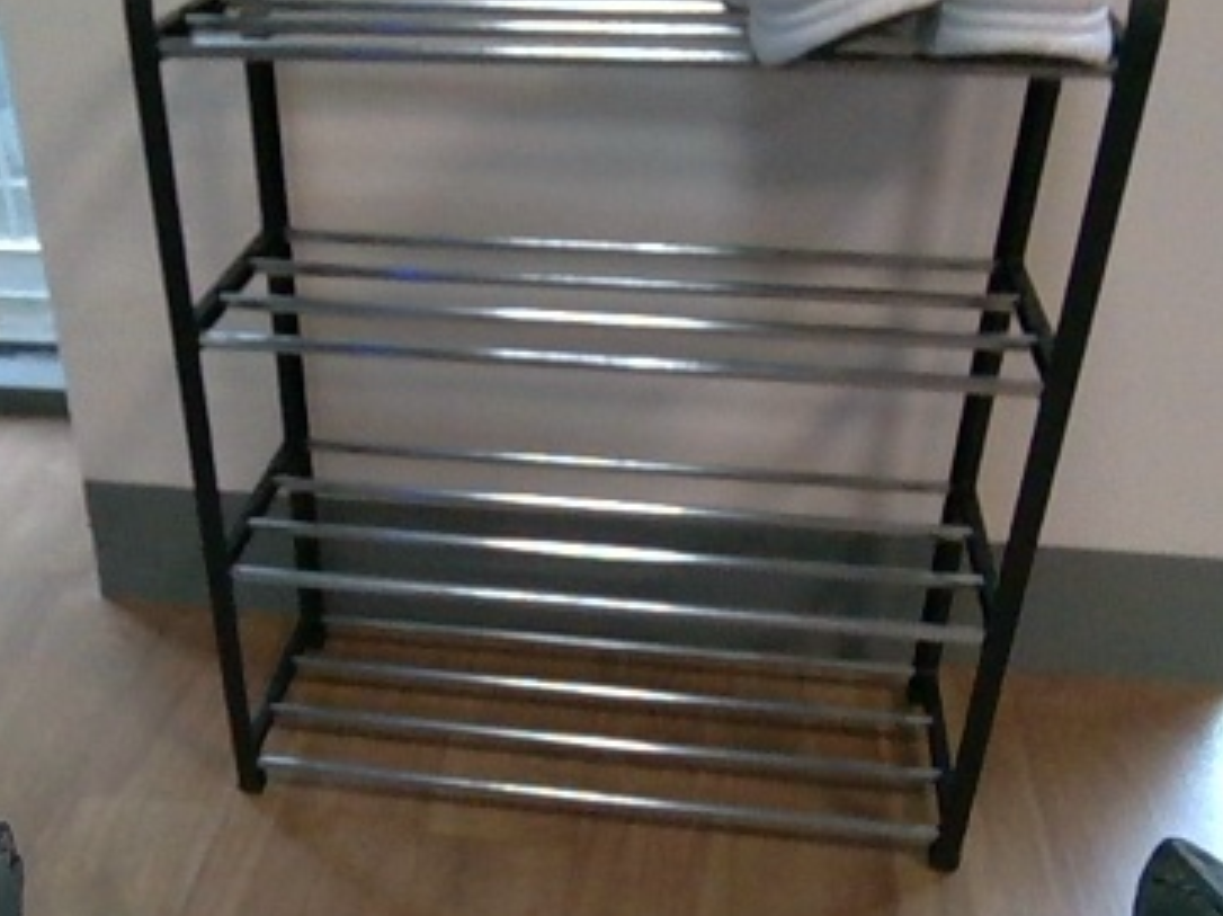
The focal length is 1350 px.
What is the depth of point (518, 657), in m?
1.026
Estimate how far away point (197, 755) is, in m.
0.931
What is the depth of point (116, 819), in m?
0.878
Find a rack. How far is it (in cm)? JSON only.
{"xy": [684, 640], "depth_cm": 102.2}
